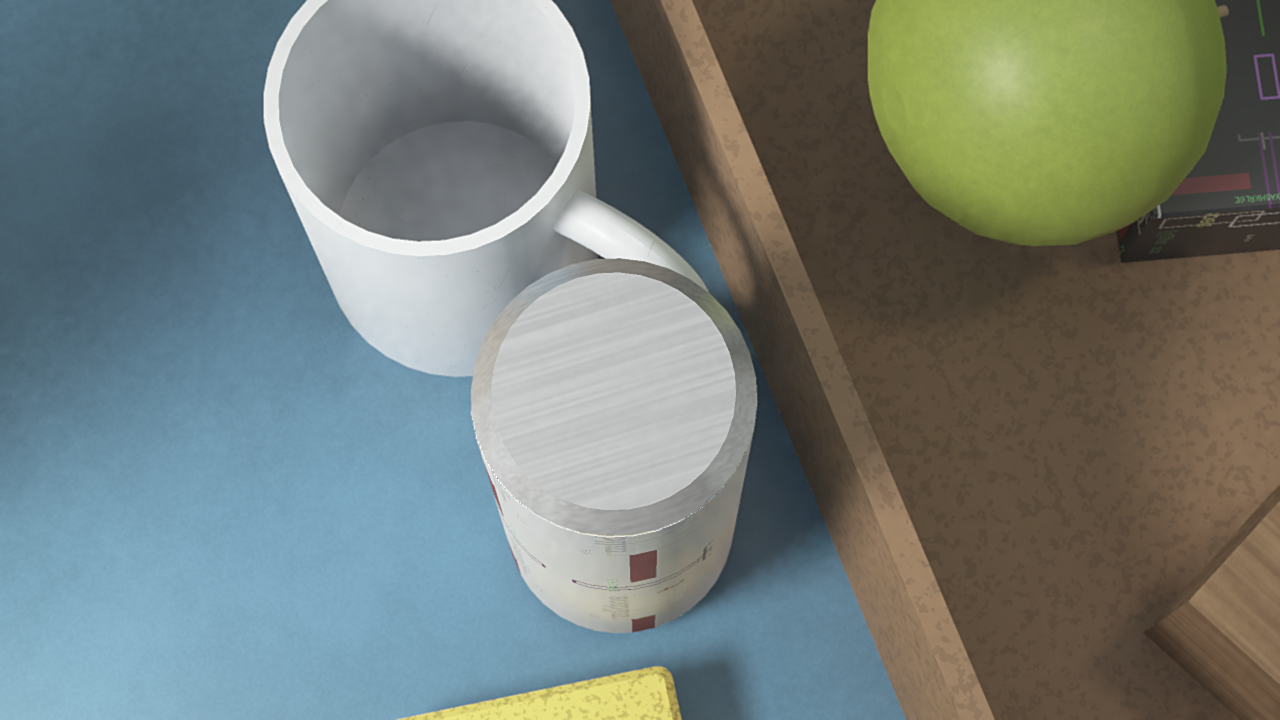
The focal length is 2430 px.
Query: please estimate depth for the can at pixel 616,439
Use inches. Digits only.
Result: 17.5
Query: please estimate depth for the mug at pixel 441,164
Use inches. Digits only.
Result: 23.4
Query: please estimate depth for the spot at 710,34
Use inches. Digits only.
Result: 23.8
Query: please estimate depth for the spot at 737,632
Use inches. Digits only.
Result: 22.4
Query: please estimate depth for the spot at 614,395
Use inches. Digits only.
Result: 17.6
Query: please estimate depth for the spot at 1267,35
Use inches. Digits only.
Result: 22.2
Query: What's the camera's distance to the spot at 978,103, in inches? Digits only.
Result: 19.7
